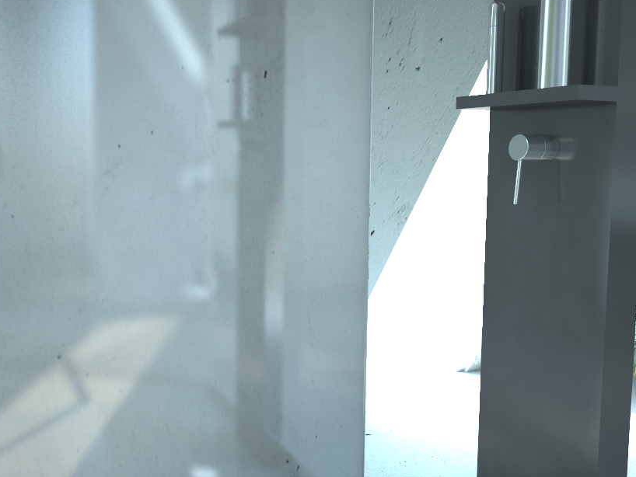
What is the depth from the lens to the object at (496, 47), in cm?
109.4
